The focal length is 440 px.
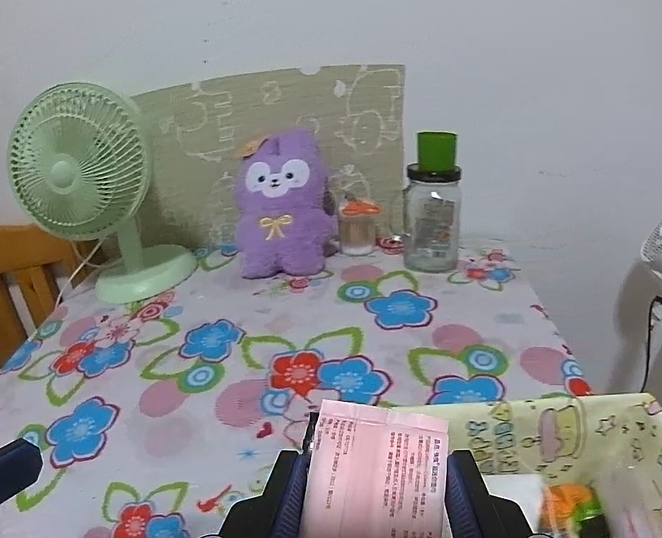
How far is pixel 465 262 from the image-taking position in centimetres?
61.4

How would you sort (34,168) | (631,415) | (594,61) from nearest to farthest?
(631,415) < (34,168) < (594,61)

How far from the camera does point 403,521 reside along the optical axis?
9.7 cm

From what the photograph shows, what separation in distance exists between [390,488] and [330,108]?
2.046 feet

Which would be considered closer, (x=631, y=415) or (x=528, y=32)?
(x=631, y=415)

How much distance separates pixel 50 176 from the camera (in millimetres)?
459

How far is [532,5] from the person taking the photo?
54.0cm

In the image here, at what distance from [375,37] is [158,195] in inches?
17.17

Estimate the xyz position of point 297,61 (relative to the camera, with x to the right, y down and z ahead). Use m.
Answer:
(-0.056, -0.322, 0.619)

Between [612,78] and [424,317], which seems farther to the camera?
[612,78]

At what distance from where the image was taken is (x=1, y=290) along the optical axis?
784 millimetres

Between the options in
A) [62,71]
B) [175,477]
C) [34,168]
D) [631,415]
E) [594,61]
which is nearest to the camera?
[631,415]

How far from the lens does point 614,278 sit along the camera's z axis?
714mm

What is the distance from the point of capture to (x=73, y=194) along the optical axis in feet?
1.57

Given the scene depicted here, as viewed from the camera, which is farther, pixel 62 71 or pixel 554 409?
pixel 62 71

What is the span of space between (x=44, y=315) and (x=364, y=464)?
0.93 metres

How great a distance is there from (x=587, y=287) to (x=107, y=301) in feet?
2.72

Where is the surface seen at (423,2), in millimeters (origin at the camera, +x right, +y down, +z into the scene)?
(123, -411, 562)

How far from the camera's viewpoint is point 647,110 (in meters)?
0.58

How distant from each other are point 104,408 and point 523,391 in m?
0.41

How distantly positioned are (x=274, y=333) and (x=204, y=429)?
0.15 meters

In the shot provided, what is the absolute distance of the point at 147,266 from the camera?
0.64 m

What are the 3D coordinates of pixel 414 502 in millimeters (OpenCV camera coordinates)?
(21, 61, 101)
